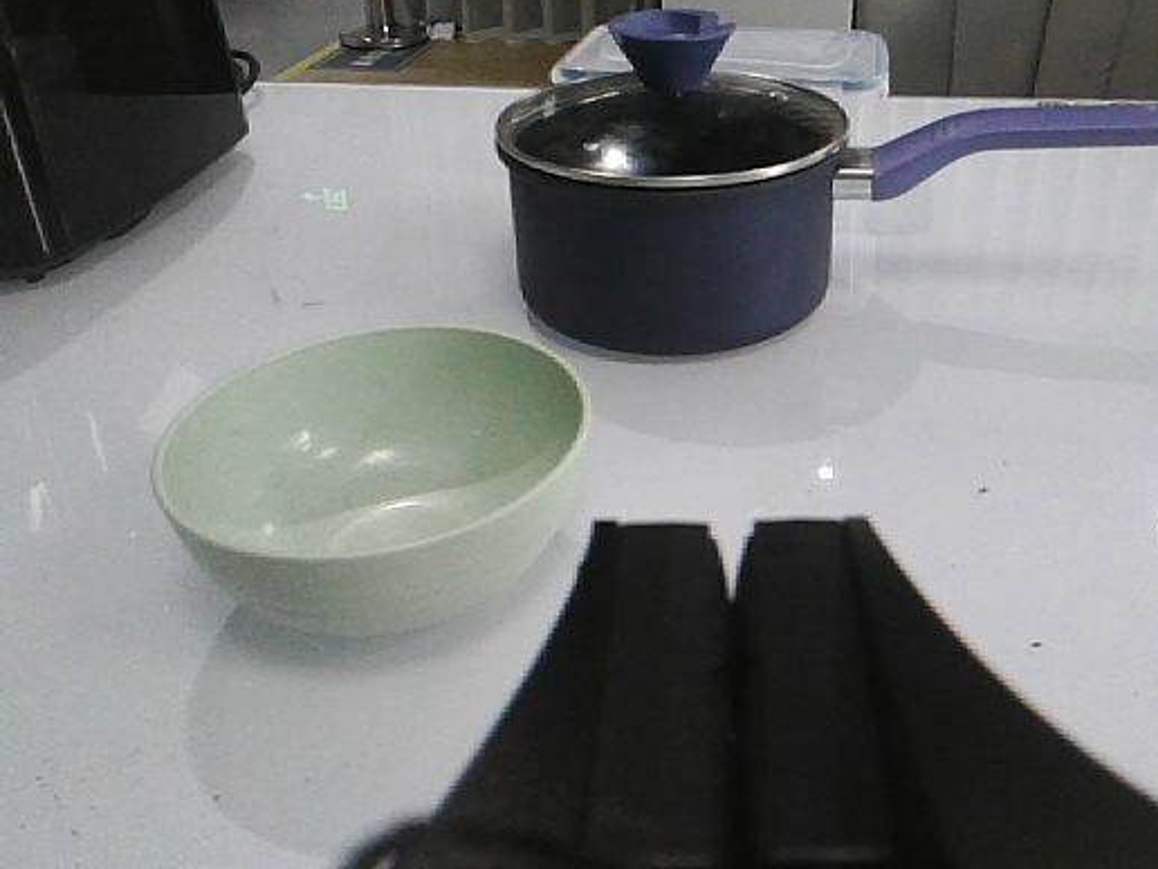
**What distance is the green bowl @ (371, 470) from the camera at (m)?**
It's about 0.447 m away.

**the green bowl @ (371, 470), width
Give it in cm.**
roughly 12.9 cm

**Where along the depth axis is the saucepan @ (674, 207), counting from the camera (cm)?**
Looks like 48.2 cm.

